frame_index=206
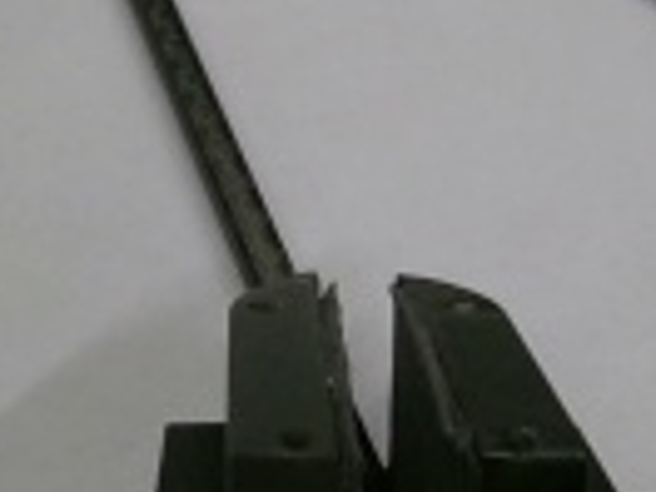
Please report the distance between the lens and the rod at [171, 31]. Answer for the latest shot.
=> 135 mm
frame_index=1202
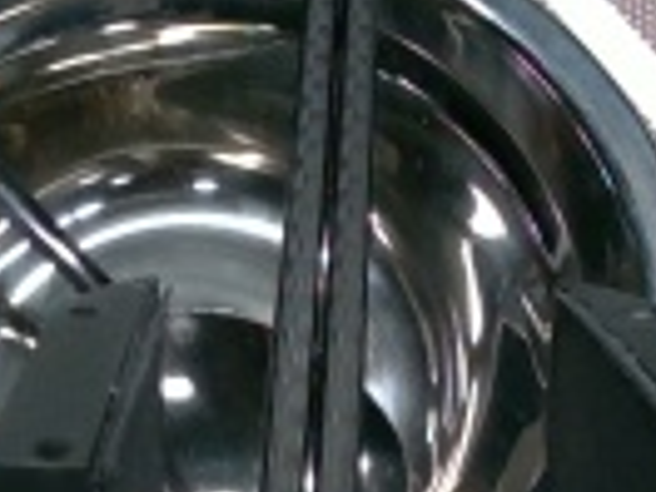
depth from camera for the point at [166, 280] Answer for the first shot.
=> 119 mm
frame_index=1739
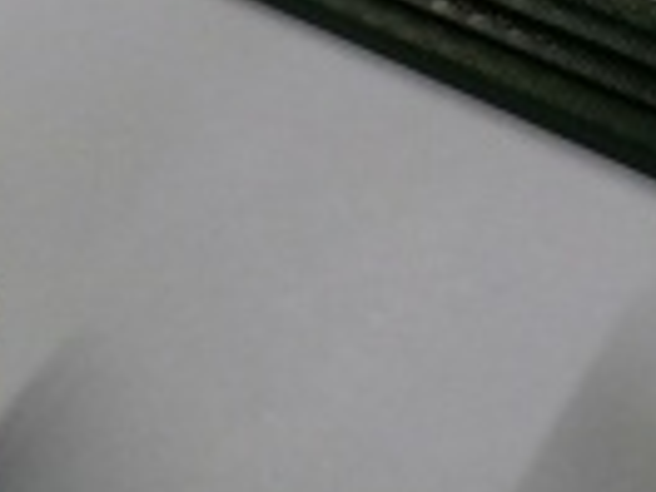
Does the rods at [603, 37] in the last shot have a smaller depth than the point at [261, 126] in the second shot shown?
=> yes
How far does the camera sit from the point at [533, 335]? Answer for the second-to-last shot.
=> 161 mm
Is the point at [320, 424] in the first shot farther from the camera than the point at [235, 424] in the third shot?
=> no
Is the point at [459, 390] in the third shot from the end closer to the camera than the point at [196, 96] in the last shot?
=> yes
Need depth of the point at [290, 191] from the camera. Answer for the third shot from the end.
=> 127 mm
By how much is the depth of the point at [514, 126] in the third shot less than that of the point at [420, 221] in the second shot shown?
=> 49 mm
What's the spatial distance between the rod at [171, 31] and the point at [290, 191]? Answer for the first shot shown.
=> 26 mm
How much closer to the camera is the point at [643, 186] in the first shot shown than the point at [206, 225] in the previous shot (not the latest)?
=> 55 mm
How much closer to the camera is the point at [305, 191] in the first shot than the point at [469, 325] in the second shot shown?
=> 43 mm
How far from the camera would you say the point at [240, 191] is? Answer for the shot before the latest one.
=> 192 mm
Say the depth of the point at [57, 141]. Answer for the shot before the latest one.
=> 182 mm
